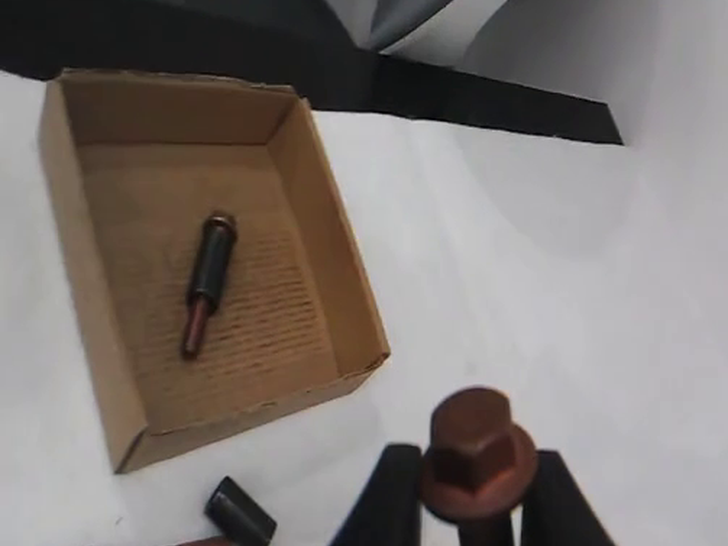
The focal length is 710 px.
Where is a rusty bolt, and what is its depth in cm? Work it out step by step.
Location: (481, 458)
Edge pixels: (476, 519), (485, 389)
Size in the image = sqrt((485 - 476)**2 + (519 - 389)**2) = 130 px
Physical size ~ 1.9 cm
Depth = focal length * physical size / size in the image = 710 * 1.9 / 130 = 10.4 cm
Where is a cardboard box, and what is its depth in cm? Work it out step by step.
Location: (146, 154)
Edge pixels: (172, 77), (254, 424)
Size in the image = sqrt((254 - 172)**2 + (424 - 77)**2) = 357 px
Physical size ~ 17.7 cm
Depth = focal length * physical size / size in the image = 710 * 17.7 / 357 = 35.2 cm
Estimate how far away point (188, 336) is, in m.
0.340
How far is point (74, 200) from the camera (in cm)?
31.1
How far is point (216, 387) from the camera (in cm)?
34.4
